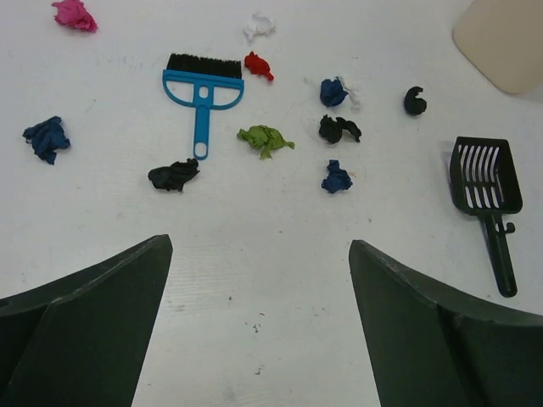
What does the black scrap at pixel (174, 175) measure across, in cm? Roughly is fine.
About 3 cm.
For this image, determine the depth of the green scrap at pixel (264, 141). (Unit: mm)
About 411 mm.
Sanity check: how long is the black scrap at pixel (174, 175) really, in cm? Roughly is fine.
About 6 cm.
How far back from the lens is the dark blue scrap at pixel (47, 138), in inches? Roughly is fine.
About 14 in.
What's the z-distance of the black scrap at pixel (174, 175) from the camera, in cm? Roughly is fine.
About 38 cm.
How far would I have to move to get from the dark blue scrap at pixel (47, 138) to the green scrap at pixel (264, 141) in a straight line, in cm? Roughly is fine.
About 24 cm.
